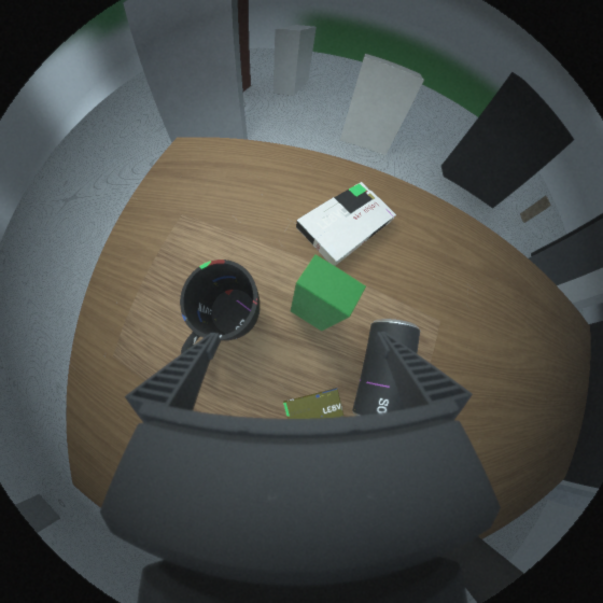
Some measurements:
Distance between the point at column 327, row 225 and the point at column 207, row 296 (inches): 7.6
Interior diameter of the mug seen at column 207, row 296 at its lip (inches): 2.9
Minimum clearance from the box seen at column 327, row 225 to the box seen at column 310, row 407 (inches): 6.6
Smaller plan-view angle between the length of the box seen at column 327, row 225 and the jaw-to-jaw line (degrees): 40
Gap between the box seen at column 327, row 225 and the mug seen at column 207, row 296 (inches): 4.3
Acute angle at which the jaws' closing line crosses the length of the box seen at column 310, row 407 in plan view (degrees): 13
